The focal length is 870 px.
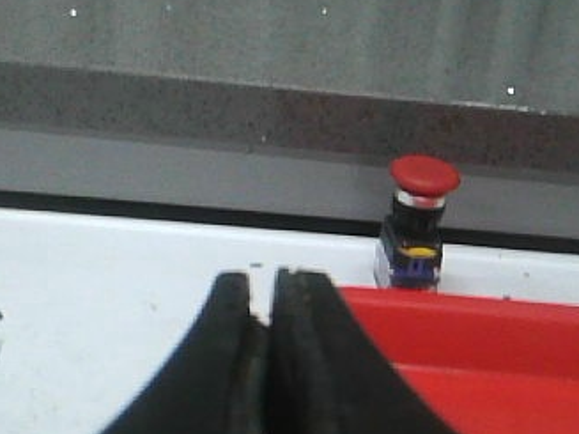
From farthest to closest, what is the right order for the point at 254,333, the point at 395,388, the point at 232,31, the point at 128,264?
the point at 232,31, the point at 128,264, the point at 254,333, the point at 395,388

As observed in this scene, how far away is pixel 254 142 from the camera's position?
1.754ft

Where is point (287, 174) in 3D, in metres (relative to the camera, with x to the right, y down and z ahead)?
(-0.001, -0.027, 0.548)

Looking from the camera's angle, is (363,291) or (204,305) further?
(363,291)

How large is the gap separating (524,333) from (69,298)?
23.6 cm

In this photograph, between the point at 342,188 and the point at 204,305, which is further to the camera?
the point at 342,188

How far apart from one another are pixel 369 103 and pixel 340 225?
90 millimetres

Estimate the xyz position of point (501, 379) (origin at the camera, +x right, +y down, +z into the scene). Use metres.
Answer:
(0.106, 0.080, 0.445)

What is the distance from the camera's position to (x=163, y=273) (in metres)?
0.500

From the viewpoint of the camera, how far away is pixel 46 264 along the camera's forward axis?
19.50 inches

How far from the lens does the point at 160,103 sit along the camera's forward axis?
52.0 cm

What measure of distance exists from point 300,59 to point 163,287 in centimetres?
18.2

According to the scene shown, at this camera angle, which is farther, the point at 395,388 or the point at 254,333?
the point at 254,333

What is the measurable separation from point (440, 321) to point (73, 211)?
0.248 metres

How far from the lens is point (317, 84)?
0.526 metres

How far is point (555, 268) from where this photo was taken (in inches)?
22.04

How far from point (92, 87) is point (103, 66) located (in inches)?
0.56

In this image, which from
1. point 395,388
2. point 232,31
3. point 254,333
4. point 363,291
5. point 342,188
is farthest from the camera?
point 232,31

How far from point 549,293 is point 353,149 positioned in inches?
5.72

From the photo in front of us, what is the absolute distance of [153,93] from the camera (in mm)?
516

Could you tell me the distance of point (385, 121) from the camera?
1.733 ft

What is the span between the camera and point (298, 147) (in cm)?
53.6

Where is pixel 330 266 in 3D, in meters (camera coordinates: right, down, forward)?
(0.025, 0.030, 0.530)
